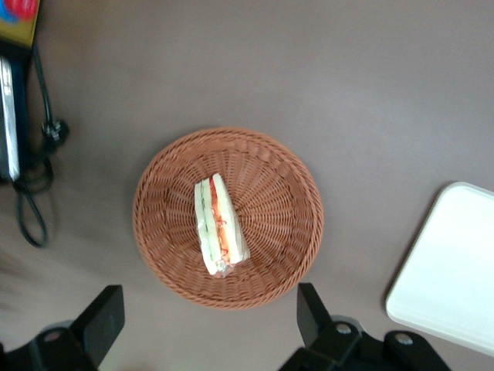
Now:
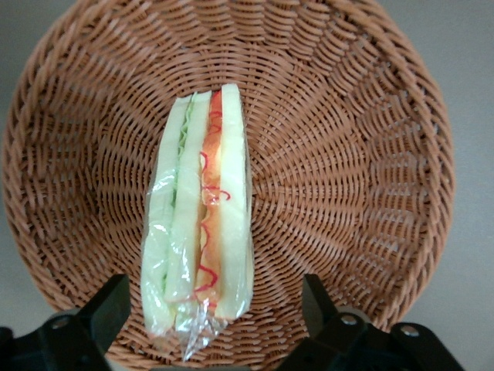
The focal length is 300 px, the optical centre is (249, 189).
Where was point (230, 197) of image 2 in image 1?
[226, 222]
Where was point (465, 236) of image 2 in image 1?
[347, 209]
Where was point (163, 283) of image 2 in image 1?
[211, 257]
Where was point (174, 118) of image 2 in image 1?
[197, 194]
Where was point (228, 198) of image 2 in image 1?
[225, 223]
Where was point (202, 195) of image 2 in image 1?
[216, 224]
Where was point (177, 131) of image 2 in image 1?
[200, 201]
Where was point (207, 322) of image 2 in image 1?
[228, 265]
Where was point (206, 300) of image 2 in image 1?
[226, 259]
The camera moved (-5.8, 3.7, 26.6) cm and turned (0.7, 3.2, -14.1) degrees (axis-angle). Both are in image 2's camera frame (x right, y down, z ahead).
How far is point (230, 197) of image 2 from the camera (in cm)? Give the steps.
Same point in image 1: (226, 222)
Lens distortion: small
Without the rotation = (226, 222) rotated by (-0.7, -3.2, 14.1) degrees = (201, 217)
Shift in x = 201 - 230 = -29 px
Pixels from centre = 201 - 249 = -48 px
Depth = (focal length × move right - pixels from centre × move ahead) / shift = (300 × (-5.8) - (-48) × 26.6) / (-29) = (-1740 - (-1276.8)) / (-29) = -463.2 / (-29) = 16.0 cm
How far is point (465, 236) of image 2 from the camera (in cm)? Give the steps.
Same point in image 1: (347, 209)
Lens distortion: small
Without the rotation = (347, 209) rotated by (-0.7, -3.2, 14.1) degrees = (321, 233)
Shift in x = 321 - 465 = -144 px
Pixels from centre = 321 - 249 = 72 px
Depth = (focal length × move right - pixels from centre × move ahead) / shift = (300 × (-5.8) - 72 × 26.6) / (-144) = (-1740 - 1915.2) / (-144) = -3655.2 / (-144) = 25.4 cm
